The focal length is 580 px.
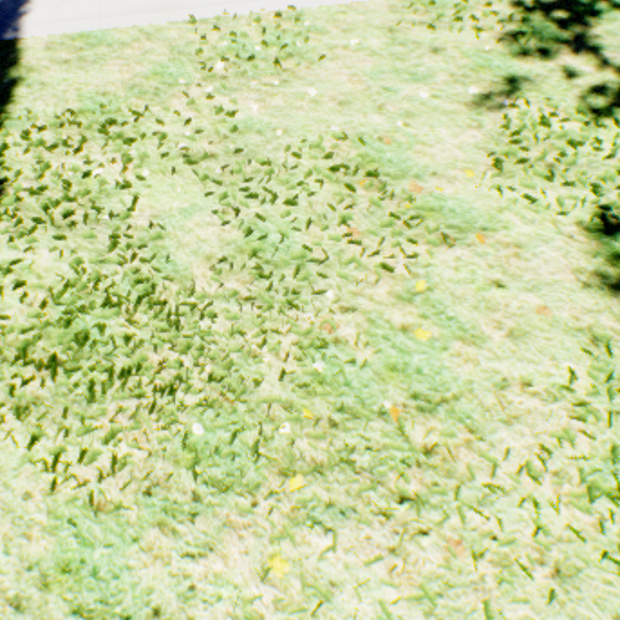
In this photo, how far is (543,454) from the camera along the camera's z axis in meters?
3.70

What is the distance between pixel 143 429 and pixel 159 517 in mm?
512

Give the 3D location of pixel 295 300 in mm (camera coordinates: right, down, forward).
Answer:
(-128, -89, 4131)

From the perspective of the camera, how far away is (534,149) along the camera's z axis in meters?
5.26

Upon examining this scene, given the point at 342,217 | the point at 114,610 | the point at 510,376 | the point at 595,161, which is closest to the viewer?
the point at 114,610

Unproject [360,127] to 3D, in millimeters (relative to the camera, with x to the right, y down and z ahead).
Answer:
(444, -1704, 5289)

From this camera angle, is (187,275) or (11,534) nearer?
(11,534)

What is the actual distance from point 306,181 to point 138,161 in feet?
4.90

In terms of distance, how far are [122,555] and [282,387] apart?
1303 millimetres

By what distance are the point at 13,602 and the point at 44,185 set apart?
311cm

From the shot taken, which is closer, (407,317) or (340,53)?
(407,317)

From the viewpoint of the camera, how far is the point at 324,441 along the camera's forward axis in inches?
141

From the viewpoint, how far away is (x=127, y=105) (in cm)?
521

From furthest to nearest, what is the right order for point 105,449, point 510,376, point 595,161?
point 595,161, point 510,376, point 105,449

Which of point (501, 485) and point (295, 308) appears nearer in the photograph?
point (501, 485)

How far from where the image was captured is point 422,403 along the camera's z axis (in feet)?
12.4

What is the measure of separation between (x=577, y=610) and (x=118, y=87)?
209 inches

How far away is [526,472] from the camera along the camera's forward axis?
11.8ft

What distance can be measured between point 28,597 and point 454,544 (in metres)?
2.19

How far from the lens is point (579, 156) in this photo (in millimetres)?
5237

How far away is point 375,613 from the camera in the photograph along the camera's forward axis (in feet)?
10.3

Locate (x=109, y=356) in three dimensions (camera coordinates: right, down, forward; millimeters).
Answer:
(-1340, 299, 3744)

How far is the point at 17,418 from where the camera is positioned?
340 centimetres
